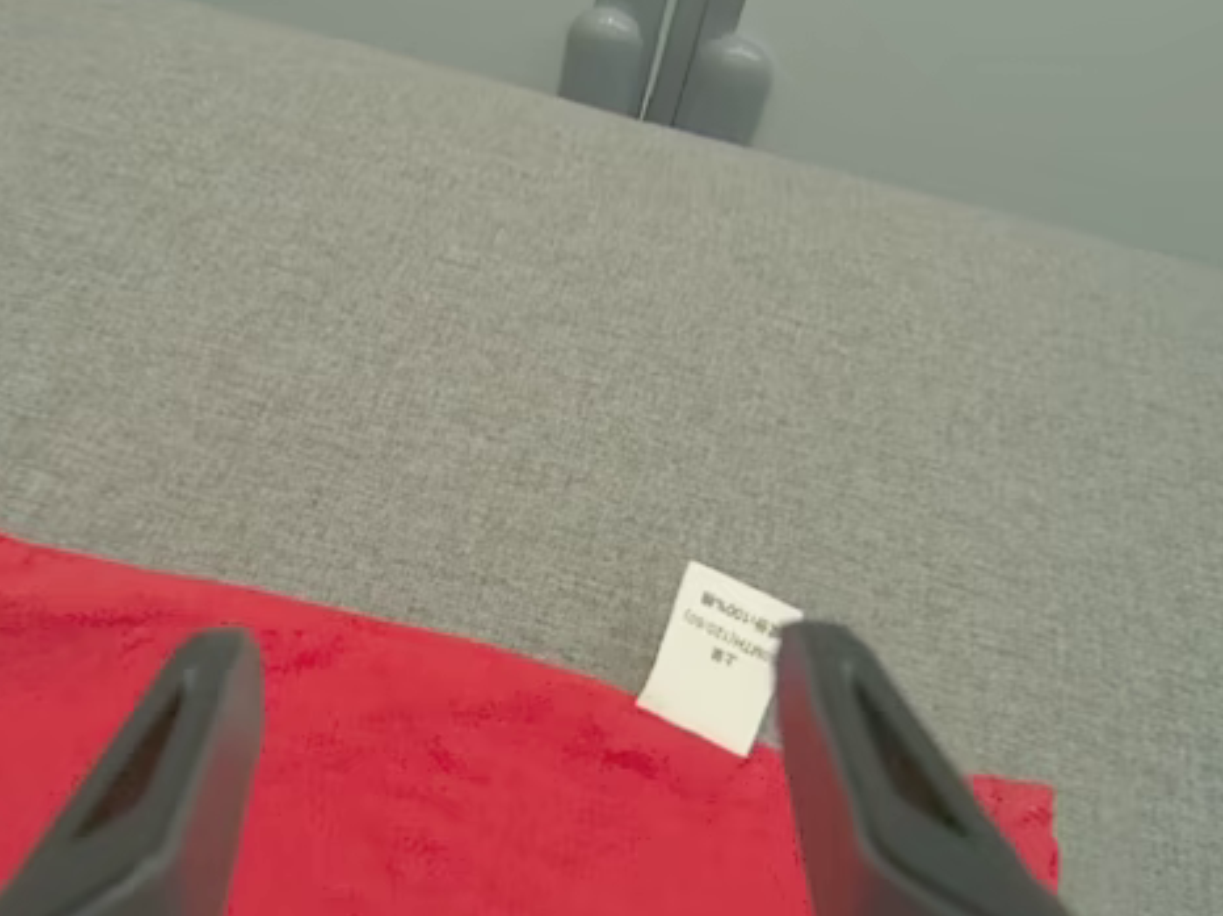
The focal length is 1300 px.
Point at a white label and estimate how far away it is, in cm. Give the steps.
Location: (720, 654)
Edge pixels: (693, 731), (748, 586)
Size in the image = sqrt((748 - 693)^2 + (731 - 586)^2) = 155 px
Actual size ≈ 3.1 cm
Distance from the camera = focal length * actual size / size in the image = 1300 * 3.1 / 155 = 26.0 cm
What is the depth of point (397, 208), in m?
0.351
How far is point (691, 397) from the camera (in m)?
0.319
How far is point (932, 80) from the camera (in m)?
0.645
